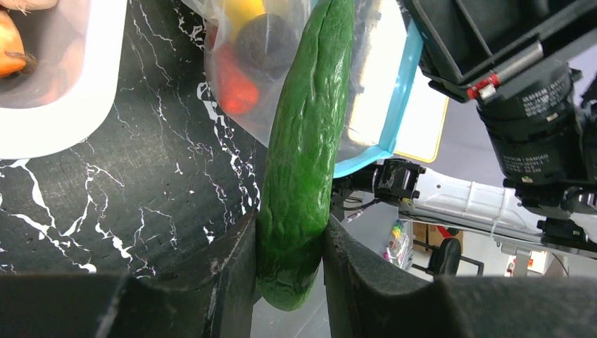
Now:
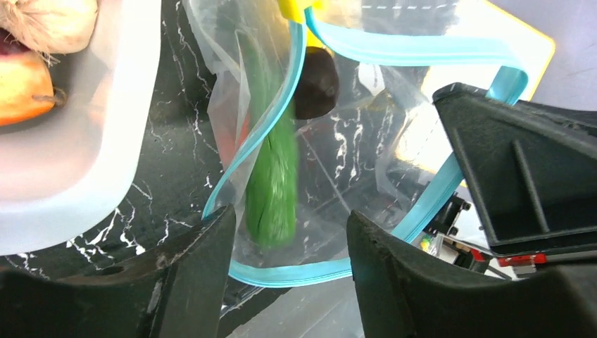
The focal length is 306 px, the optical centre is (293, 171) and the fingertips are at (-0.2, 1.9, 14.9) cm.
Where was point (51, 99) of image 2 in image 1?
[23, 56]
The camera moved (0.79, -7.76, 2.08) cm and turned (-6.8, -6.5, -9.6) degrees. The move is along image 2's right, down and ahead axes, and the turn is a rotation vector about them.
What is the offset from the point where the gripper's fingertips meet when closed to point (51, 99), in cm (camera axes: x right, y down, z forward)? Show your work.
Same point in image 1: (23, 56)
Lens distortion: small
Corrected for the turn = (23, 56) rotated by (6.8, 6.5, 9.6) degrees = (90, -16)
Shift in y = -16 - 99 = -115 px
Pixels from centre = -16 - 171 = -187 px
Depth = (focal length * move down - pixels from centre * move ahead) / shift = (306 * (-7.76) - (-187) * 2.08) / (-115) = (-2374.56 - (-388.96)) / (-115) = -1985.6 / (-115) = 17.3 cm
Right of the camera: about -13.9 cm
Down from the camera: about -4.1 cm
Offset = (right, down, depth) - fingertips = (-13.9, -4.1, 17.3) - (-0.2, 1.9, 14.9) = (-13.7, -6.0, 2.4) cm
Between the fingers? no
